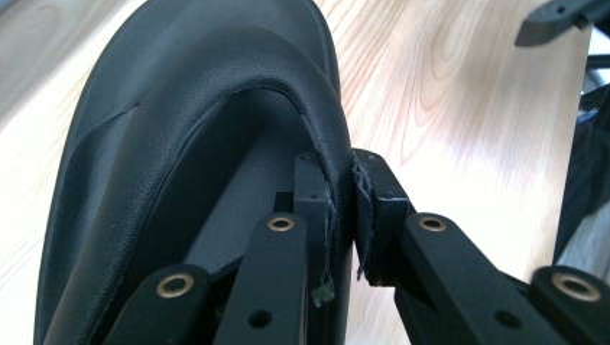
Report the depth value at the sandal seen at (179, 143). Report lengths in cm. Leave out the unit.
8.1
Of the two, point (191, 244) and point (525, 158), which one is farther back?
point (525, 158)
depth from camera for point (360, 94)
Report lengths in cm. Leave out the unit.
21.0
In three-dimensional space, how far apart are the sandal seen at (179, 143) and point (191, 244)? Report lengths in cm. Leave out the unit.
5.7
Work out whether point (143, 12) or point (496, 38) is the more distant one.
point (496, 38)
Give the 3D distance separating point (360, 94) and point (382, 140). Report lengths in cm. Leave out the unit.
3.5
distance point (143, 12) and point (486, 159)
Report lengths in cm. Leave out the unit.
22.8
